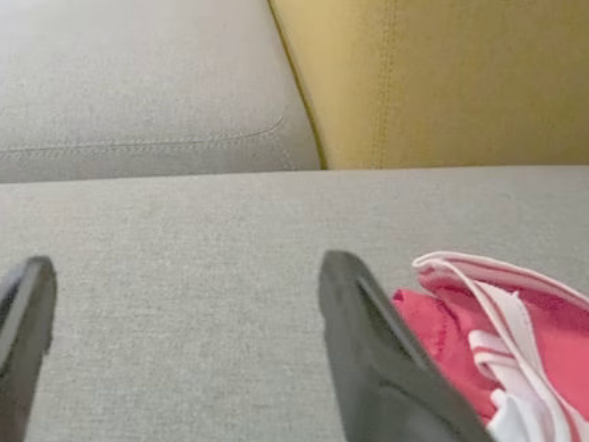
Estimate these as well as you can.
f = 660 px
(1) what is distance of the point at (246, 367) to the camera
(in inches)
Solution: 10.6 inches.
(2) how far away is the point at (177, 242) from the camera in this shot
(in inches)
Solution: 13.9 inches.
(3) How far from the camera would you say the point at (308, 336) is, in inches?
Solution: 11.3 inches.
